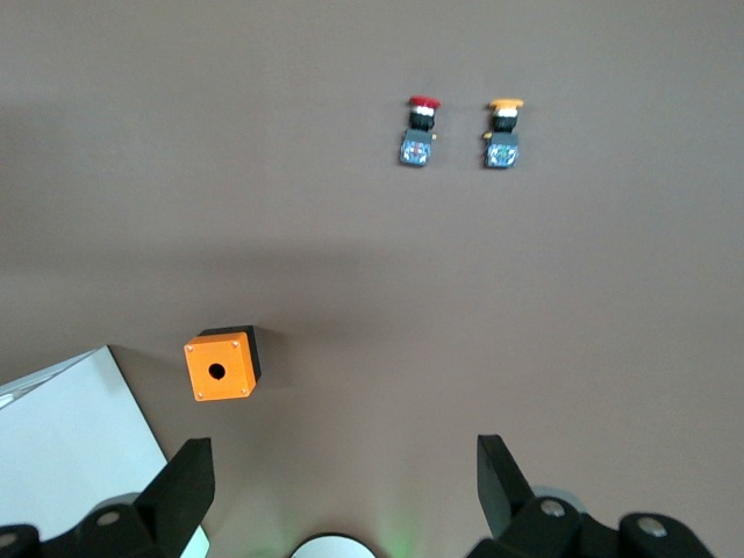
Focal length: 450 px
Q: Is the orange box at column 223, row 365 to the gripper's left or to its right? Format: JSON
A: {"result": "left"}
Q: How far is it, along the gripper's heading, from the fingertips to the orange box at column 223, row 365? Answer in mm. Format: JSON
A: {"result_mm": 396}
